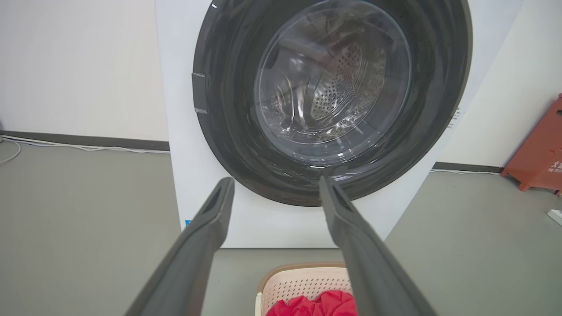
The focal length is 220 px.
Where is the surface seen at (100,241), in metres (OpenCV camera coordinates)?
(-0.524, 0.218, 0.612)

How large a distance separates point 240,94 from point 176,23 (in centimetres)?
13.9

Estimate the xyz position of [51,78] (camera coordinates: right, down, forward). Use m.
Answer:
(-0.977, -0.380, 0.868)

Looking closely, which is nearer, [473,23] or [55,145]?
[473,23]

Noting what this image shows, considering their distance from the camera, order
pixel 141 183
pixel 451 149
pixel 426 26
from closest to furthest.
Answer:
pixel 426 26 < pixel 141 183 < pixel 451 149

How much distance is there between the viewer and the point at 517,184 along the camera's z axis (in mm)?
1375

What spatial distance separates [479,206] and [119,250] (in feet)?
5.113

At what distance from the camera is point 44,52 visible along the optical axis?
2.664 ft

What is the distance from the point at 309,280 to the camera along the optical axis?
0.510 metres

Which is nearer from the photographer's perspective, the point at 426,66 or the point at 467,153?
the point at 426,66

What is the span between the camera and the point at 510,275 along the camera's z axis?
0.713 m

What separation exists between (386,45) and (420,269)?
27.11 inches

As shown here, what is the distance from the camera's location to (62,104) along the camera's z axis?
3.057ft

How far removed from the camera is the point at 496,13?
34.8cm

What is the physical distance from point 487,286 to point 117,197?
131.2cm

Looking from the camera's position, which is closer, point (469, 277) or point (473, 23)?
point (473, 23)

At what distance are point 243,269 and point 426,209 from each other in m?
0.874

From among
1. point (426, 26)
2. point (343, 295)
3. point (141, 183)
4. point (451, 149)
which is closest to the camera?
point (426, 26)

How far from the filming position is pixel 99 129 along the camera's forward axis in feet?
3.349

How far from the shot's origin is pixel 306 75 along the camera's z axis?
41.3 centimetres

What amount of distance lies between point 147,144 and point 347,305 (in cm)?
110.1

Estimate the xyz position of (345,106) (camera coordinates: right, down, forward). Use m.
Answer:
(0.143, -0.131, 0.464)

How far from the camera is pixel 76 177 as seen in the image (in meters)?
0.826
